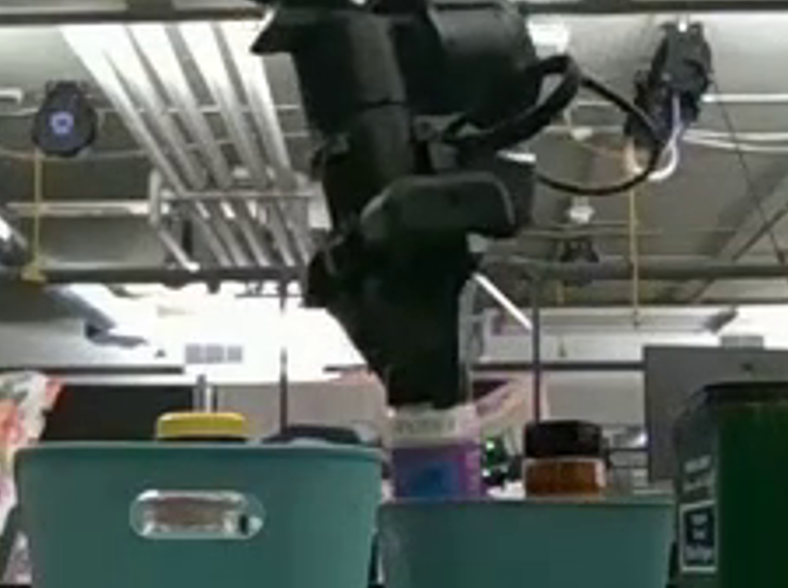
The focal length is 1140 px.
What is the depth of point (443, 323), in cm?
57.1
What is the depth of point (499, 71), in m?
0.616
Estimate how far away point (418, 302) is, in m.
0.569
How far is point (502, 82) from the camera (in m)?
0.621
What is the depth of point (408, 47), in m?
0.612
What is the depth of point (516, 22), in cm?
62.0
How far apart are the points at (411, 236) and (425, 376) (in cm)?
8.9
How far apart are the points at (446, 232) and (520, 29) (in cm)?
17.5
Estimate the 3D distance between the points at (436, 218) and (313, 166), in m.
0.119
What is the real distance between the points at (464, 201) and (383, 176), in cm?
7.4
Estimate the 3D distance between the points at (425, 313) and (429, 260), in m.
0.031
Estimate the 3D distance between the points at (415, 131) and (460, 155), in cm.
2.7
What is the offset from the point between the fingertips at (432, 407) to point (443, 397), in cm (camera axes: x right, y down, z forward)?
0.4, -0.5, -2.3
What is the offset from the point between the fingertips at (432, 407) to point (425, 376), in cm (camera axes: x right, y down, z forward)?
-0.5, -1.5, -2.9
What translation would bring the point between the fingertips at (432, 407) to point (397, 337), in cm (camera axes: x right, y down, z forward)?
-1.9, -3.4, -3.7
